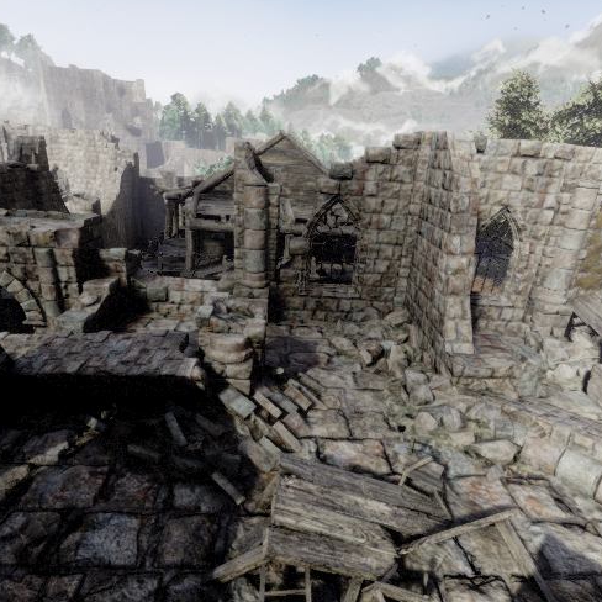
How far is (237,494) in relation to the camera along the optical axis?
608 cm

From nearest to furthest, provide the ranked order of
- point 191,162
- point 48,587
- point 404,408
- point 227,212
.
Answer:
point 48,587 → point 404,408 → point 227,212 → point 191,162

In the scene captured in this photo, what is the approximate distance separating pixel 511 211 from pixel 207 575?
1279 centimetres

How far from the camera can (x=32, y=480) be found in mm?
6259

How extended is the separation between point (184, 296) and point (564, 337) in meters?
12.6

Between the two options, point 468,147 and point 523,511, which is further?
point 468,147

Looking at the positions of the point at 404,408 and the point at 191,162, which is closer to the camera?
the point at 404,408

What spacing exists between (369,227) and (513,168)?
4.62 meters

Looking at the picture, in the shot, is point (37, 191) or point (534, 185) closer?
point (534, 185)

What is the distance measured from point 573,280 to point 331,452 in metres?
10.9

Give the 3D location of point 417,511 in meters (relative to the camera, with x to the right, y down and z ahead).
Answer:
(1.82, 3.29, 5.94)

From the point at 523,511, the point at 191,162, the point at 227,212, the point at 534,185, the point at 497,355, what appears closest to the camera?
the point at 523,511

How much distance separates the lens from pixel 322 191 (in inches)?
481

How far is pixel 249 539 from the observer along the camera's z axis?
5.20 m

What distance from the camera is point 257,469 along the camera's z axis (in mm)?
6733

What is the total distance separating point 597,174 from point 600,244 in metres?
2.27

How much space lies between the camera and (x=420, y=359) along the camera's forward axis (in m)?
11.0

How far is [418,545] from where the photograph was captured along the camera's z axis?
4.82 m

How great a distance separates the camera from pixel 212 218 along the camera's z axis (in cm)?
2023

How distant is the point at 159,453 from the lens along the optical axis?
6.70m

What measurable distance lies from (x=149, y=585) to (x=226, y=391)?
3449 millimetres

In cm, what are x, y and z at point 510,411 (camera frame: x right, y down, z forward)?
(430, 228, 794)

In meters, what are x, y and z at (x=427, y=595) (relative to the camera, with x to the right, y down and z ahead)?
(1.61, 3.75, 4.77)
